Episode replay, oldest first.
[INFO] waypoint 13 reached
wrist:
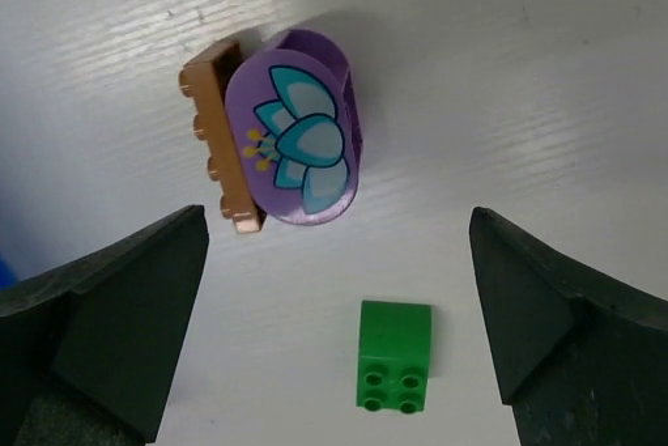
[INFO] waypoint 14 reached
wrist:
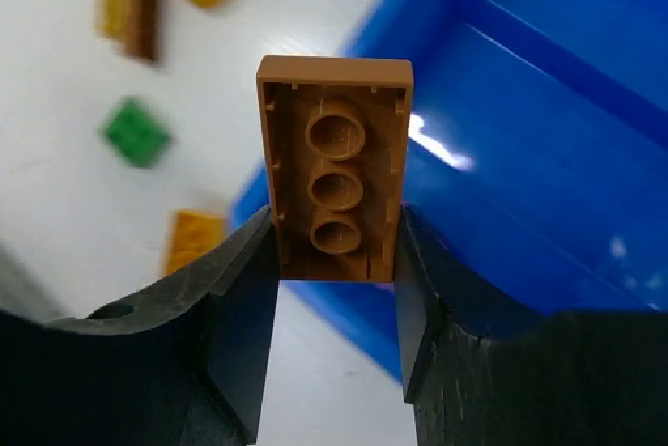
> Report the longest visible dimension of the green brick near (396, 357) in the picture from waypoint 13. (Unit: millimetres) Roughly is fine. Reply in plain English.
In real life, the green brick near (396, 357) in the picture from waypoint 13 is about 49 mm long.
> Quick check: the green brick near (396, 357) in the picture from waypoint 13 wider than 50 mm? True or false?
False
